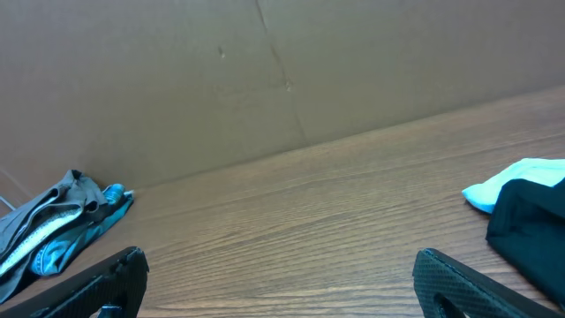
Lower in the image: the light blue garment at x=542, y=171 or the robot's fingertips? the robot's fingertips
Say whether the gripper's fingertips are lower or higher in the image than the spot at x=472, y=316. higher
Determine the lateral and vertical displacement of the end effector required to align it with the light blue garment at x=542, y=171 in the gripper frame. right 30.0 centimeters, then down 7.8 centimeters
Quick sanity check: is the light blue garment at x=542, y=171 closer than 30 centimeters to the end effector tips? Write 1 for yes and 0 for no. 0
